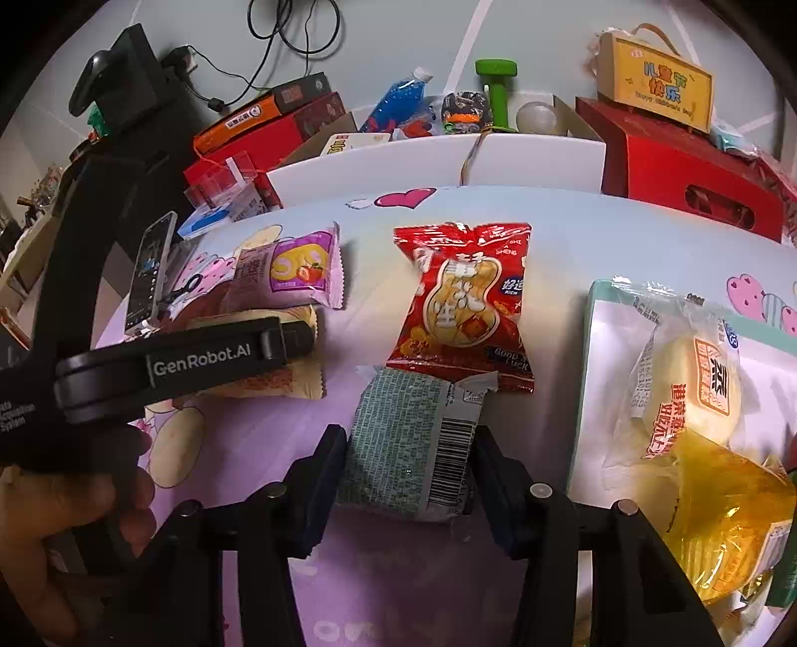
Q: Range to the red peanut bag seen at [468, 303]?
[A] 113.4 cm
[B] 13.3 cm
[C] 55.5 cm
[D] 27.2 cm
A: B
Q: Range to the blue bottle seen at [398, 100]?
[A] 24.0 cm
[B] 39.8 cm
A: B
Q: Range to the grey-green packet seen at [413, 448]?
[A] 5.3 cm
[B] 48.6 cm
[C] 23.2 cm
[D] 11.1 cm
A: D
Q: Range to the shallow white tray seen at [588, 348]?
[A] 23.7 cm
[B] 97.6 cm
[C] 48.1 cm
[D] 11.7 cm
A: D
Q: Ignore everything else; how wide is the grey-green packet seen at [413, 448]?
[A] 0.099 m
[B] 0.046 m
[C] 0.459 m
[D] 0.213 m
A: B
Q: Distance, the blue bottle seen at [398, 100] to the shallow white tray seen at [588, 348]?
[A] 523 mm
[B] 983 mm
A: A
